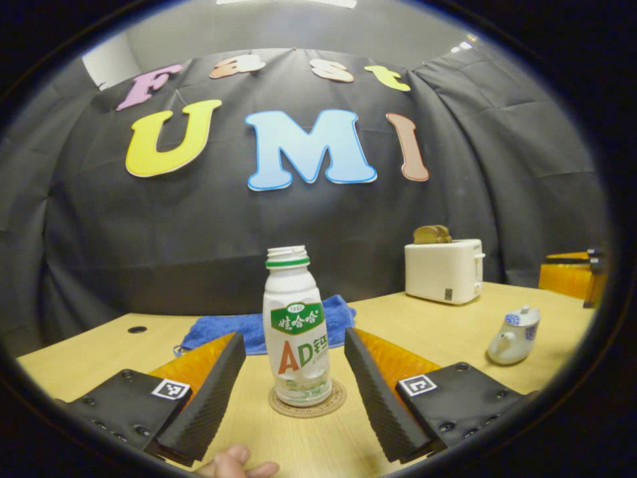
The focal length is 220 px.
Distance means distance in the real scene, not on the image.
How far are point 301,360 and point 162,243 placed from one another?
560 millimetres

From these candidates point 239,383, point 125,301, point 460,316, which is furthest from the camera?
point 125,301

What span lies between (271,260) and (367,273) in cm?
46.9

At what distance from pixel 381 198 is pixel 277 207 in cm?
31.3

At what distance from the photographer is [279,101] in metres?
0.574

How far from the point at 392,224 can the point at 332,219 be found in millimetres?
192

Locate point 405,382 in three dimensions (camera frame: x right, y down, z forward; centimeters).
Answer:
(4.1, 6.9, 6.5)

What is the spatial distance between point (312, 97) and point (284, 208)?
1.602 ft

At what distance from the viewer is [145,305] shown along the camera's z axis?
0.473 meters

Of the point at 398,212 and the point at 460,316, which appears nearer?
the point at 460,316

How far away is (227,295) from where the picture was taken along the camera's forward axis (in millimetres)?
524

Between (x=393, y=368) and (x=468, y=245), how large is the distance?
0.462 m

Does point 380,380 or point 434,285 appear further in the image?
point 434,285

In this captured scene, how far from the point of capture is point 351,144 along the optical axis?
0.603m

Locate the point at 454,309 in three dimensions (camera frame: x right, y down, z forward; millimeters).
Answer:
(334, 185, 404)

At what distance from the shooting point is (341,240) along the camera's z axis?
1.916 ft

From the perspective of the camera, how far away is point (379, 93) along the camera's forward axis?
66.2 centimetres

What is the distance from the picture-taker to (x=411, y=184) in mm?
643

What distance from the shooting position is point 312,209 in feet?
1.877

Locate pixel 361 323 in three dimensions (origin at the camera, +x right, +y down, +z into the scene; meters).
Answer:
(0.102, 0.212, 0.432)

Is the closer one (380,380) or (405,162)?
(380,380)

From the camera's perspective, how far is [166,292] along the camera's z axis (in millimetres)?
490

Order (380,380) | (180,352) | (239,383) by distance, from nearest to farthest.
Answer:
(380,380) → (239,383) → (180,352)
